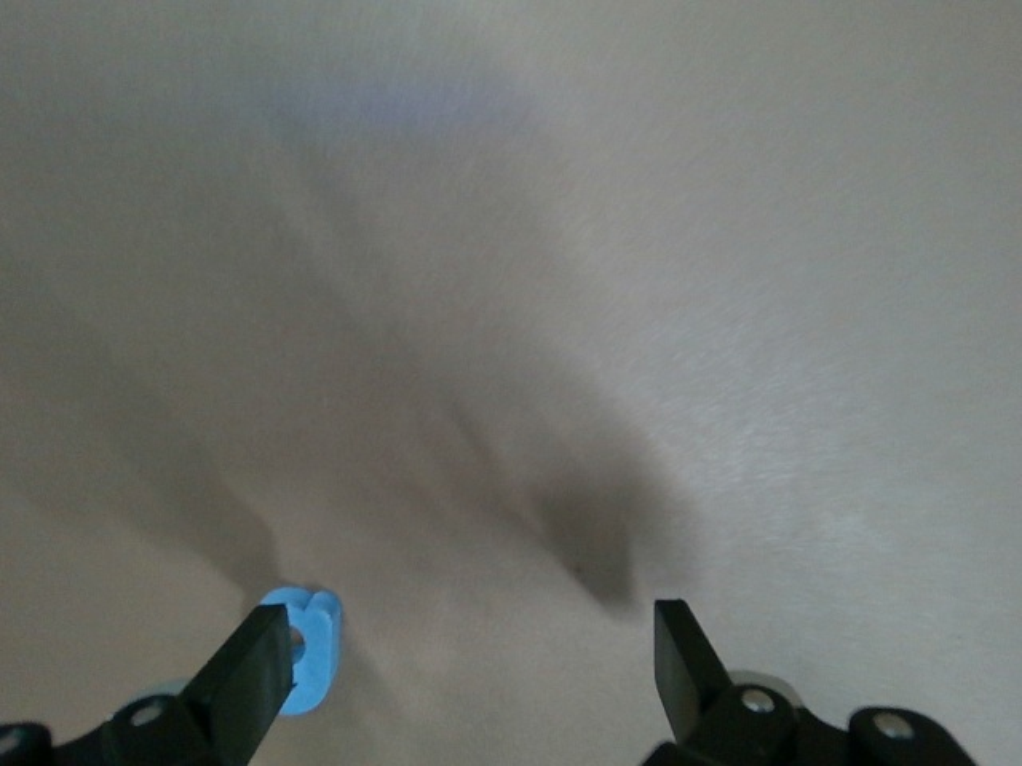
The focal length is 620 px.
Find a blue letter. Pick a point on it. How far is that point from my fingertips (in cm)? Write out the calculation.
Where the fingertips would meet: pixel (473, 610), depth ≈ 16.4 cm
Blue letter: pixel (313, 648), depth ≈ 15.8 cm
Ahead = object depth - fingertip depth = 15.8 - 16.4 = -0.6 cm
Right of the fingertips ≈ -4.1 cm
Down from the fingertips ≈ 0.8 cm
Total distance = √(ahead² + right² + down²) = √((-0.6)² + (-4.1)² + 0.8²) = 4.2 cm
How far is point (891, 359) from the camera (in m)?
0.15
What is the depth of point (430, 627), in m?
0.16
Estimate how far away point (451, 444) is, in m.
0.15
